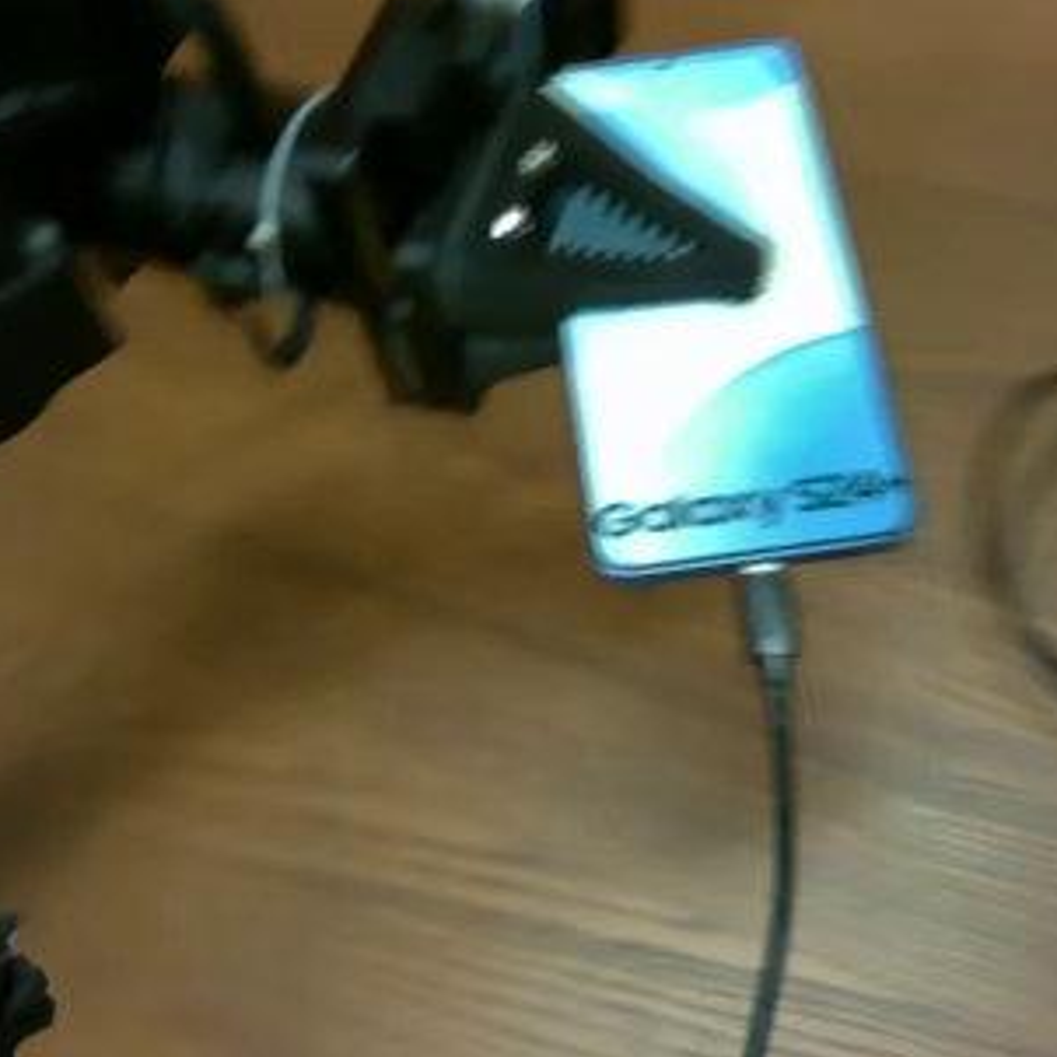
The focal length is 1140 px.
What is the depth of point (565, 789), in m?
0.474
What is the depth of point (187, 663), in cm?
52.8
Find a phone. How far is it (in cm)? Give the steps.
Location: (729, 393)
Opposite edges: (565, 332), (862, 286)
Span in pixels = √((862 - 565)² + (332 - 286)²) = 301 px
Real span ≈ 7.2 cm
Distance from the camera = focal length × real span / span in pixels = 1140 × 7.2 / 301 = 27.3 cm
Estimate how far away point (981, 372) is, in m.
0.518
